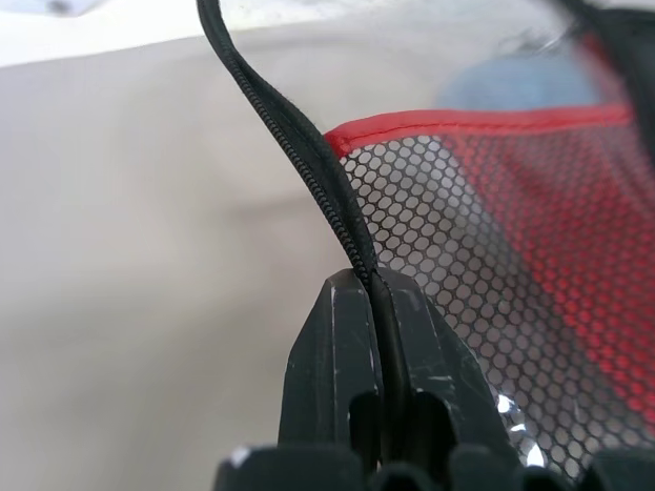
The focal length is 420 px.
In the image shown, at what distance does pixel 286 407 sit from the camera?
0.203 ft

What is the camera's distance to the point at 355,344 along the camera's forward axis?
0.066 m

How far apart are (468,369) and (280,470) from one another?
3.3 cm

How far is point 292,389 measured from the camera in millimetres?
64

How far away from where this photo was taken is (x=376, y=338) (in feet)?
0.236

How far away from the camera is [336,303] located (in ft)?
0.242

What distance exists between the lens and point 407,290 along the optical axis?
0.078 m

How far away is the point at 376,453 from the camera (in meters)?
0.065

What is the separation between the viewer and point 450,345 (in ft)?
0.221

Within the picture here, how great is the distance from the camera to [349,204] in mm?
93

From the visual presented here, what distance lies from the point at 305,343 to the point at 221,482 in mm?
27

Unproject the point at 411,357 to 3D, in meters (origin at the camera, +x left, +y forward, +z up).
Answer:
(-0.013, 0.064, -0.018)

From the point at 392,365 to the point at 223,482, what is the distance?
0.099ft

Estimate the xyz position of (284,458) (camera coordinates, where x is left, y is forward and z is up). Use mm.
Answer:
(5, 49, -26)

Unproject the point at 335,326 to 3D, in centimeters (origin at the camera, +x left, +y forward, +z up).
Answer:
(-0.1, 6.9, -1.4)
